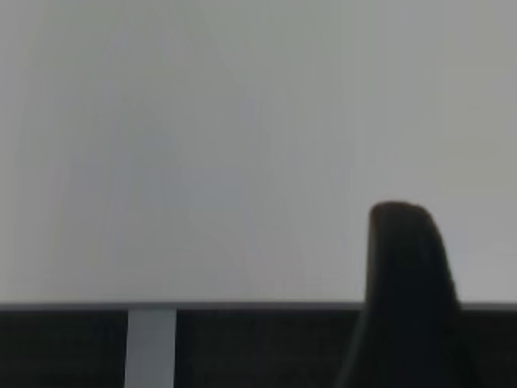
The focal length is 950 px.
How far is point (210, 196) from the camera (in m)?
0.514
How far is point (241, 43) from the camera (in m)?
0.553
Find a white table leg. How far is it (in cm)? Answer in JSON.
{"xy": [150, 362], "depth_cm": 122.7}
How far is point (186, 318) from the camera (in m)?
1.258
